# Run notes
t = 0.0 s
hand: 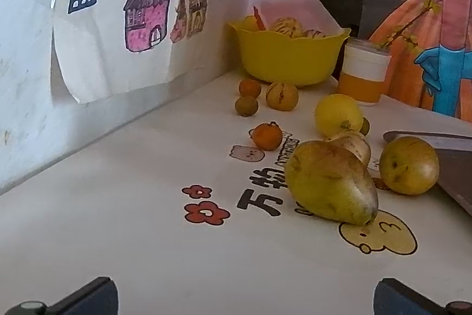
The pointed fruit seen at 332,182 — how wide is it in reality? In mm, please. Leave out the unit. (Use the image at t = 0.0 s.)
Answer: 71
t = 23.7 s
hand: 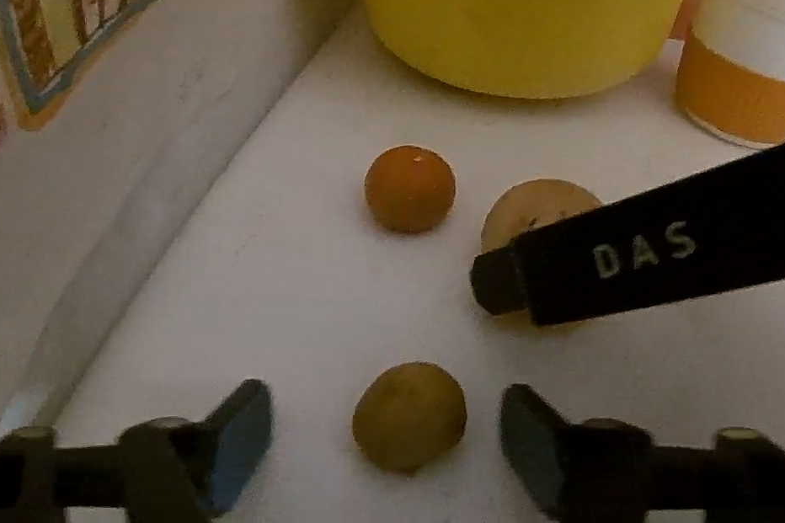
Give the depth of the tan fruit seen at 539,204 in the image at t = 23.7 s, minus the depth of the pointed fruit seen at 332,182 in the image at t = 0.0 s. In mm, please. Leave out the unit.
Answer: -72
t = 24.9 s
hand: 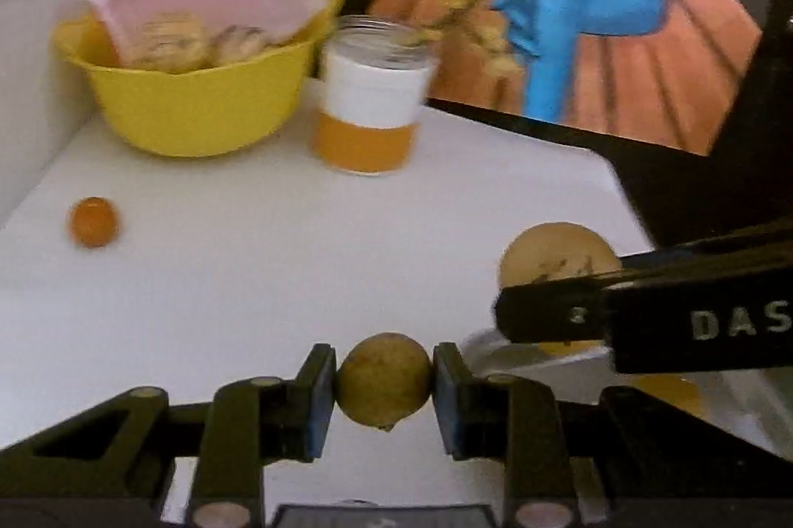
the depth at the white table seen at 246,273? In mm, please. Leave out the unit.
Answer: 315
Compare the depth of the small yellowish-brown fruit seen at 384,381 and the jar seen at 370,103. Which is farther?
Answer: jar
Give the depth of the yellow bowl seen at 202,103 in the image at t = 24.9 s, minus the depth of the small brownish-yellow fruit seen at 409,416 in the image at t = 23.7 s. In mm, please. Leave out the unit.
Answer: 189
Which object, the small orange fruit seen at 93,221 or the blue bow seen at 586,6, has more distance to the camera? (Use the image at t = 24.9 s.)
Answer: blue bow
